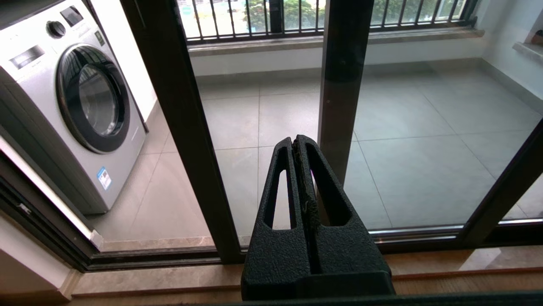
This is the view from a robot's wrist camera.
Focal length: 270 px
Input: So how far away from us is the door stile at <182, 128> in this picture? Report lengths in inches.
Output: About 27.1 inches
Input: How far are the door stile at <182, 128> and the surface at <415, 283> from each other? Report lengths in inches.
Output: About 40.2 inches
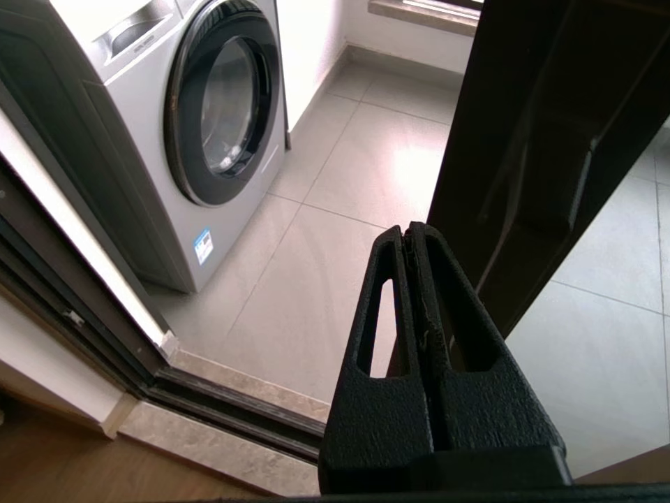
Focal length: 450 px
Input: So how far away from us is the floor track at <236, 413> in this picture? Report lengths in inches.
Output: About 48.5 inches
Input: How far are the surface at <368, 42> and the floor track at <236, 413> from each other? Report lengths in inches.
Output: About 67.7 inches
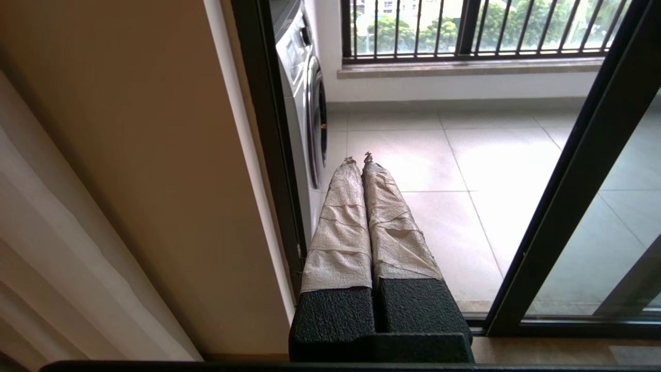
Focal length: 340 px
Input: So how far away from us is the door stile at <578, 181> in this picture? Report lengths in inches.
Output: About 27.7 inches
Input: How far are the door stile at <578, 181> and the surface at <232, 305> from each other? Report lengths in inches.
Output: About 34.0 inches
